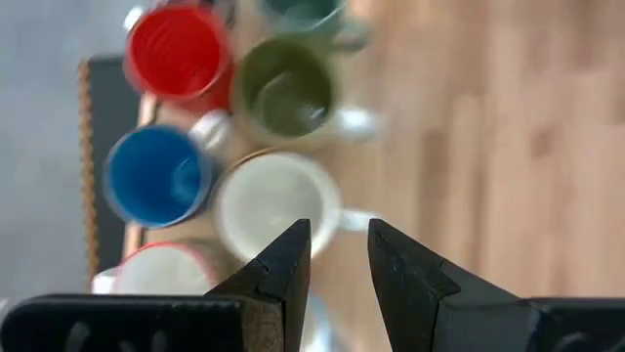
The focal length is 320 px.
### Quick one: pixel <17, 243> or pixel <414, 106>, which is farther out from the camera?
Of the pair pixel <414, 106> and pixel <17, 243>, the one farther out is pixel <17, 243>.

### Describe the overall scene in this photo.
A robot gripper with two black fingers hovers over a group of mugs seen from above. The mugs come in colours including red, blue, green and white, and they are clustered on the left side. The surface to the right is light wood and mostly empty, and the image is somewhat blurry.

### The cream mug at <273, 200> vs pixel <61, 98>, which is nearer the lens?
Of the two, the cream mug at <273, 200> and pixel <61, 98>, the one nearest the camera is the cream mug at <273, 200>.

### Order pixel <422, 291> and pixel <523, 198> by distance to the camera: which is closest?
In the comparison between pixel <422, 291> and pixel <523, 198>, the closer to the camera is pixel <422, 291>.

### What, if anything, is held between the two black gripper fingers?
Nothing appears to be held between the gripper fingers.

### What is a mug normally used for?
Drinking hot beverages

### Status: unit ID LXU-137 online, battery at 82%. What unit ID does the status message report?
LXU-137

### Find the depth of pixel <444, 93>. Answer in inches.
Pixel <444, 93> lies at roughly 15.4 in from the camera.

